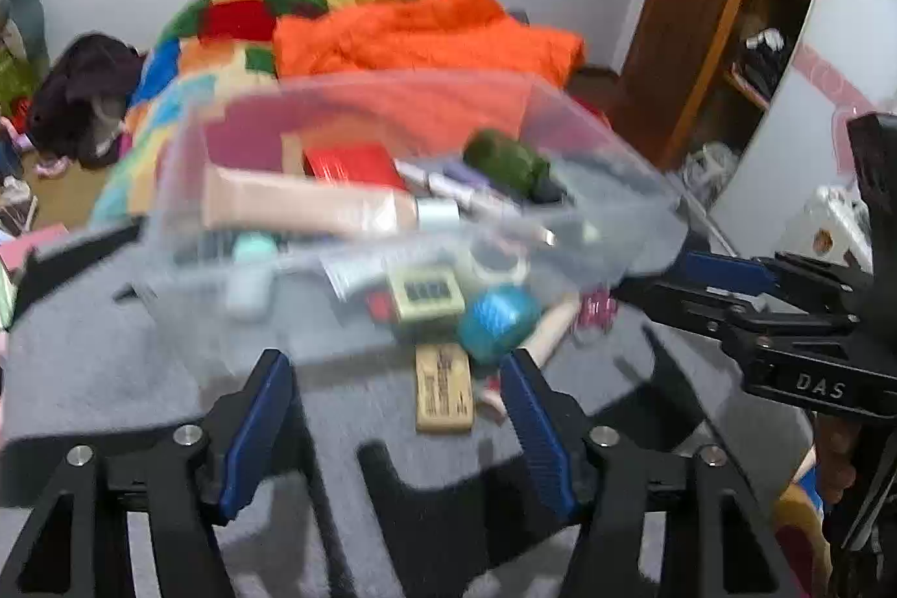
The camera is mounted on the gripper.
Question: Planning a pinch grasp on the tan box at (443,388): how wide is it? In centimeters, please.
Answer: About 2.5 centimeters

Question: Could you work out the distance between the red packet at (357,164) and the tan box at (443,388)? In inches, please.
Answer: About 5.9 inches

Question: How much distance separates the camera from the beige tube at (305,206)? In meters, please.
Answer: About 0.214 meters

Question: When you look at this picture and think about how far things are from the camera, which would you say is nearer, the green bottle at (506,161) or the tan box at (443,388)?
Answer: The tan box

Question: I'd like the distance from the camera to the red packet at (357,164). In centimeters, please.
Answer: About 25.0 centimeters

